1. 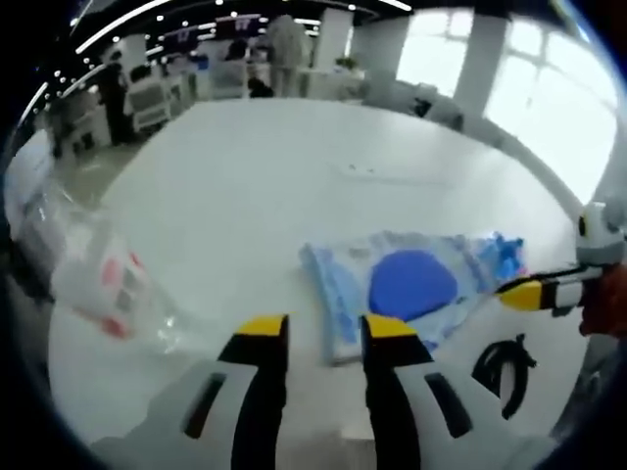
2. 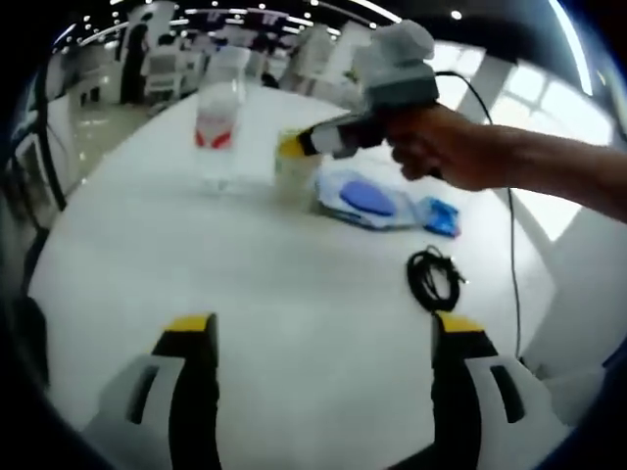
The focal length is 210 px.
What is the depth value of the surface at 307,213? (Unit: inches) 10.7 inches
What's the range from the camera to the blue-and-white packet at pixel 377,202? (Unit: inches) 13.2 inches
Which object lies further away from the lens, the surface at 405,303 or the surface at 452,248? the surface at 452,248
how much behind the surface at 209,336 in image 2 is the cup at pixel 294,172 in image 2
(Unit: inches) 6.4 inches
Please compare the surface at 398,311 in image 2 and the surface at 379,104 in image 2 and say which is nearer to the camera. the surface at 379,104 in image 2
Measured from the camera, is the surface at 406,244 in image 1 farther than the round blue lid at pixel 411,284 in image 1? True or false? true
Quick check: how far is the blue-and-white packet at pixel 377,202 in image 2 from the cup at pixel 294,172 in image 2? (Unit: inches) 6.2 inches
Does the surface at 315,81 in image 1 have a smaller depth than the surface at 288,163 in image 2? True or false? false
